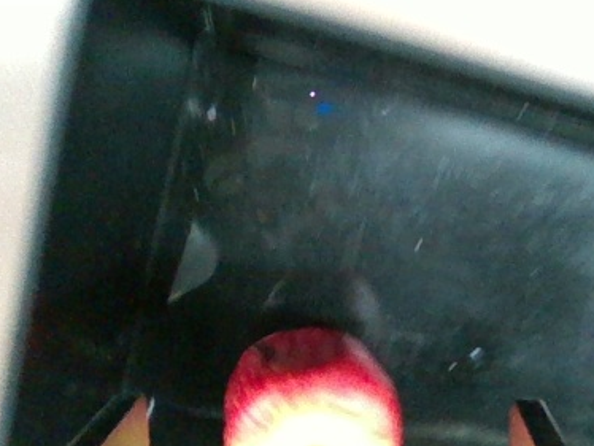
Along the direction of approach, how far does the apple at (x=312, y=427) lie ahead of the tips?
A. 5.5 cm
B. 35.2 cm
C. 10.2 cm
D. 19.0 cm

A.

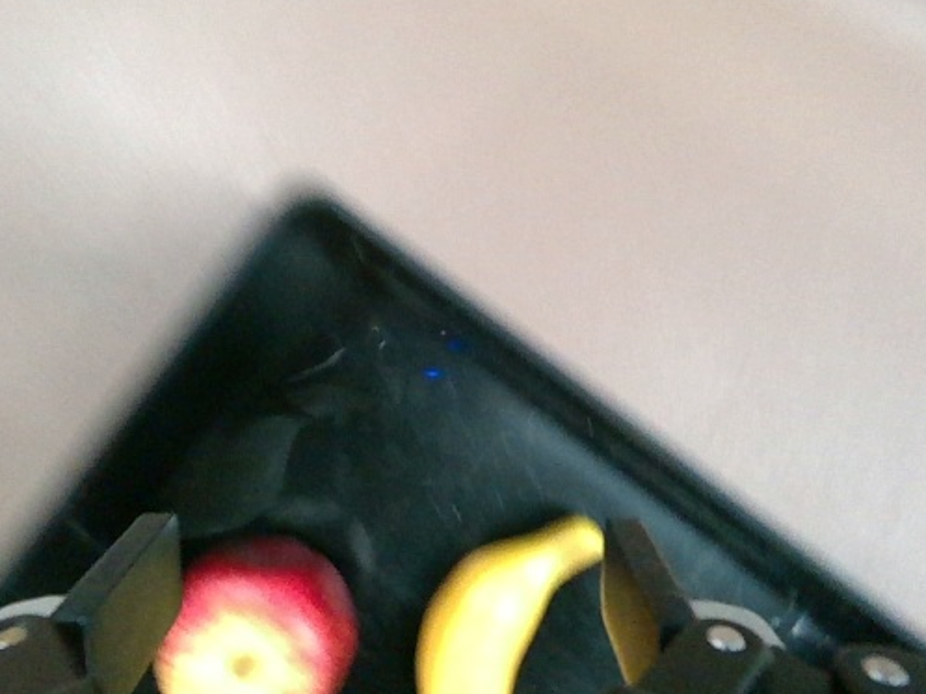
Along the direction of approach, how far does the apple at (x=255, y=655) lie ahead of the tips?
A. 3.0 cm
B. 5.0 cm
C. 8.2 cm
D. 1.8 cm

C.

